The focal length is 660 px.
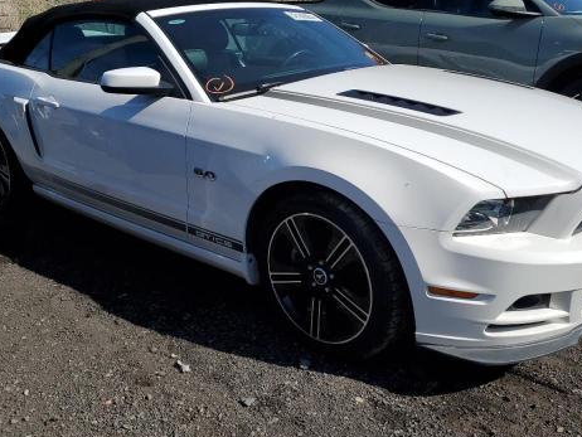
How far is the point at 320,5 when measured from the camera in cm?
694

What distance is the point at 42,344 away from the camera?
3.15 meters

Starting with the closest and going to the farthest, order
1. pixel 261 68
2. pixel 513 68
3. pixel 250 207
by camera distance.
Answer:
pixel 250 207
pixel 261 68
pixel 513 68

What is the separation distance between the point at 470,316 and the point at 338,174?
0.74 m

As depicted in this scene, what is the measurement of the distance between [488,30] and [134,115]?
12.1 feet

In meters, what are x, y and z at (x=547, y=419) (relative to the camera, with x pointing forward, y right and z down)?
(2.56, 0.98, 0.77)

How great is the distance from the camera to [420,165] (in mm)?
2478

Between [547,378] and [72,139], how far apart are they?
2.81m

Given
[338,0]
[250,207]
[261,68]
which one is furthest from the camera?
[338,0]

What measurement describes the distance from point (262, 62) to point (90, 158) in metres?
1.13

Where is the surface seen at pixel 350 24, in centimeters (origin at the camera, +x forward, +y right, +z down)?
(662, 60, -196)

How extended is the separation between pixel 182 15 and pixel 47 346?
1.88 meters

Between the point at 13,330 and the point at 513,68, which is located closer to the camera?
the point at 13,330

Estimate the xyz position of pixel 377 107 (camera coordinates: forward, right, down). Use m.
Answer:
(2.97, 0.39, -0.50)

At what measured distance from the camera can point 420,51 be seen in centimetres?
619

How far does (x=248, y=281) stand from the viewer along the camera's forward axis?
320 cm

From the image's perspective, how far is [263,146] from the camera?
114 inches

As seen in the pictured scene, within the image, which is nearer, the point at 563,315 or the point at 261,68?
the point at 563,315

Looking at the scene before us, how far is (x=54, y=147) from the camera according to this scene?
13.3 feet

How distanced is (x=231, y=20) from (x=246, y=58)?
0.36m

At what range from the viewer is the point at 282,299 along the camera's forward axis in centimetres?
306

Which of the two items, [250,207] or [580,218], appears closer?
[580,218]

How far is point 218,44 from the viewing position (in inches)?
140
